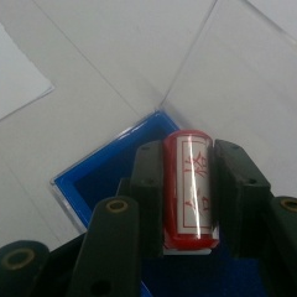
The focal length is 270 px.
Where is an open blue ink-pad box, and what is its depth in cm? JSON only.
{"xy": [89, 186], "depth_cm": 15.9}
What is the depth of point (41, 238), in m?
0.161
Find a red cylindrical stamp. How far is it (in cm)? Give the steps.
Pixel: (193, 180)
Endpoints: (189, 130), (192, 249)
Size in the image = √((192 − 189)² + (249 − 130)²) = 119 px
True size ≈ 4.1 cm
Distance from the camera = focal length × true size ÷ size in the image = 270 × 4.1 ÷ 119 = 9.3 cm
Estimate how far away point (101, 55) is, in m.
0.218
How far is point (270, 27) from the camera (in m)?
0.244
